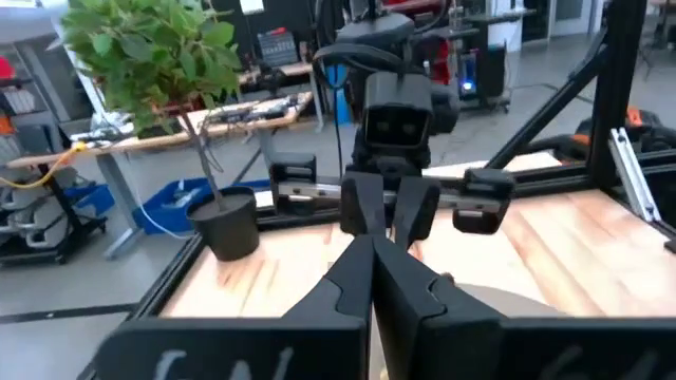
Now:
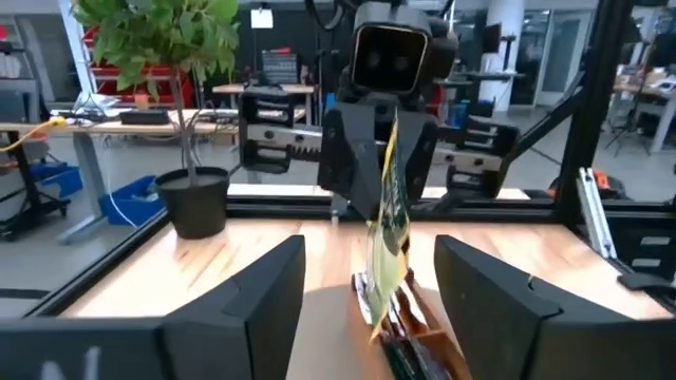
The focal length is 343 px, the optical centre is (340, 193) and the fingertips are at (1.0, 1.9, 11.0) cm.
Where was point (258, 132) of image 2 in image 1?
[287, 189]
